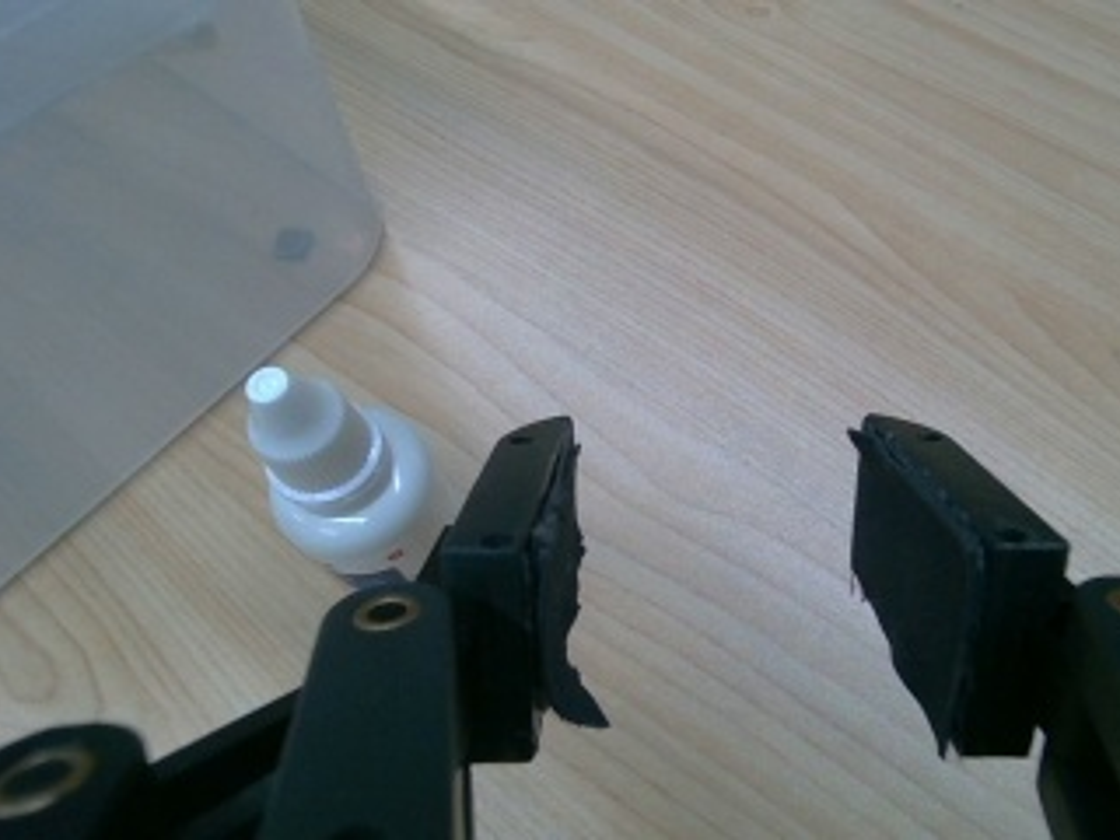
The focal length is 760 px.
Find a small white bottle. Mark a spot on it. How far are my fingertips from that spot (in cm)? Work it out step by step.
Where the fingertips would meet: at (713, 478), depth ≈ 11.2 cm
Small white bottle: at (341, 453), depth ≈ 12.4 cm
Forward = object depth - fingertip depth = 12.4 - 11.2 = 1.2 cm
Right of the fingertips ≈ -6.0 cm
Down from the fingertips ≈ -0.3 cm
Distance = √(forward² + right² + down²) = √(1.2² + (-6.0)² + (-0.3)²) = 6.1 cm
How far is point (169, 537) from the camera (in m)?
0.19
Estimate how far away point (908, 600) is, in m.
0.09
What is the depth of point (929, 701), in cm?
8.0
